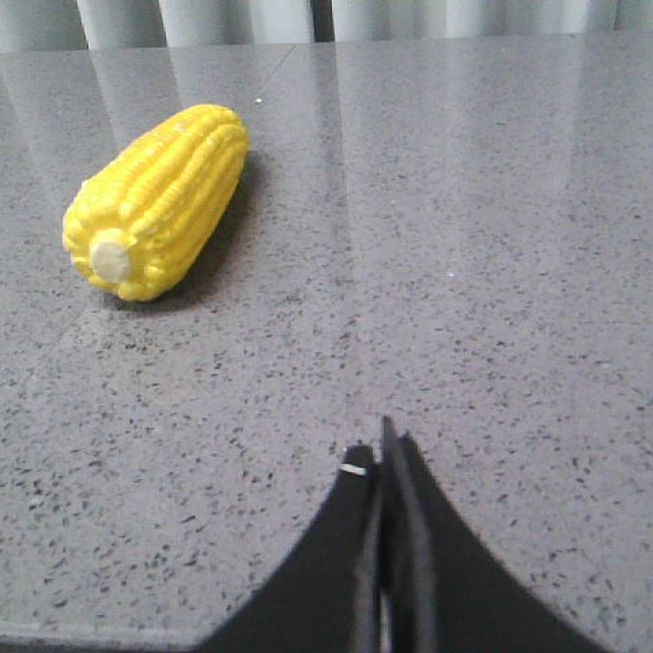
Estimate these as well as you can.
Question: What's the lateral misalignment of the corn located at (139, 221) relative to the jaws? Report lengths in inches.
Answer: 3.5 to the left

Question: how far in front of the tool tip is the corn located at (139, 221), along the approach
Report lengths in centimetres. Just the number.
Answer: 14.3

